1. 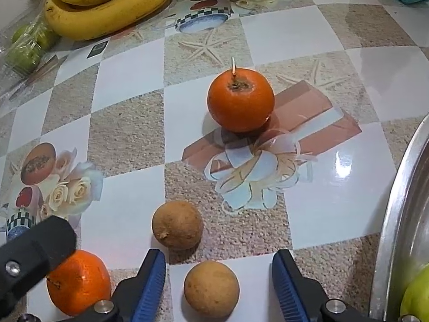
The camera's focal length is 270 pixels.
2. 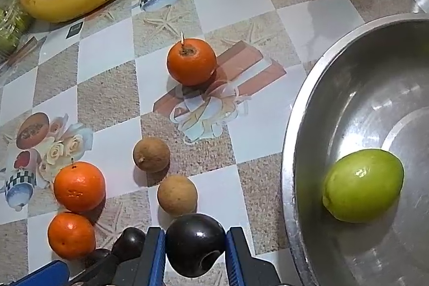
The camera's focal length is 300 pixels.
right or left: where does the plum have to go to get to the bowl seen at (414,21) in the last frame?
Right
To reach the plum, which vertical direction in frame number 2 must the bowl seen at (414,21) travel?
Down
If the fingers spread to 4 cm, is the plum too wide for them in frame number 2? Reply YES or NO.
NO
